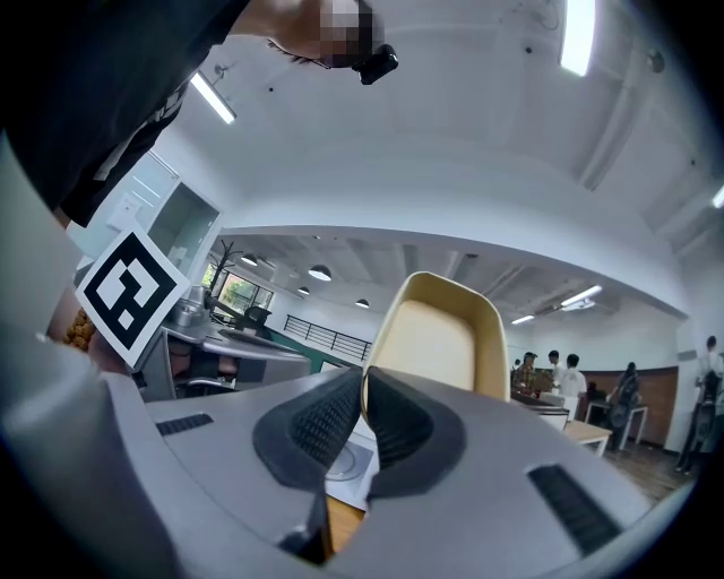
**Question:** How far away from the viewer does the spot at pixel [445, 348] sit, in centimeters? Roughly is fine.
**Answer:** 15 centimetres.

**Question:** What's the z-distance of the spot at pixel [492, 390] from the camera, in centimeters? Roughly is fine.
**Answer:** 12 centimetres.

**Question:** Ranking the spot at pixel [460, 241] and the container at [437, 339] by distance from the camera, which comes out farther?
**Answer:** The spot at pixel [460, 241].

